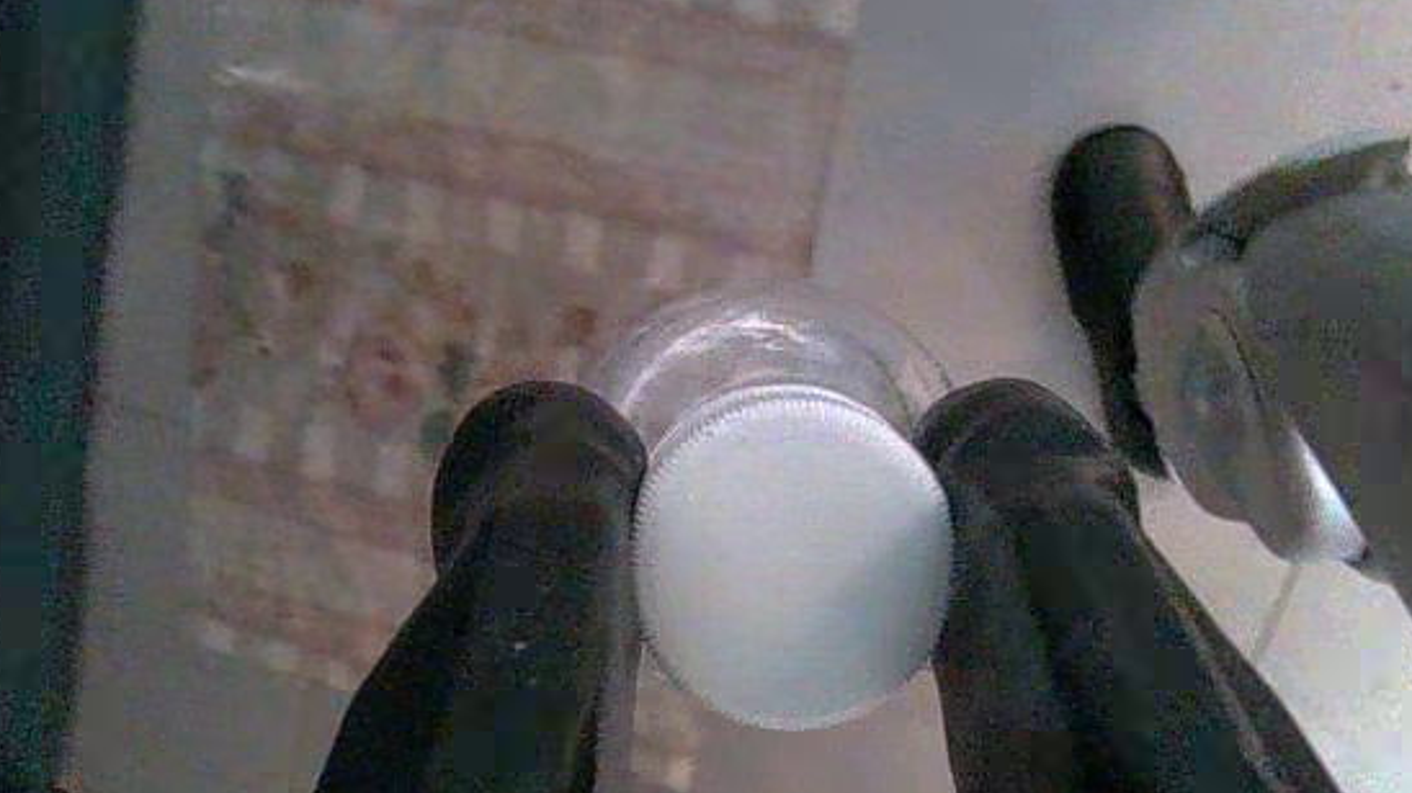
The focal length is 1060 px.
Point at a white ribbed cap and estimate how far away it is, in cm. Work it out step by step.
Location: (794, 531)
Edge pixels: (792, 387), (792, 727)
Apparent size = 727 - 387 = 340 px
Real size ~ 3.0 cm
Distance from the camera = focal length * real size / apparent size = 1060 * 3.0 / 340 = 9.4 cm
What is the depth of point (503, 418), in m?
0.092
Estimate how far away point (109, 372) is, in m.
0.728
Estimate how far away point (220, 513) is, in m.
0.742
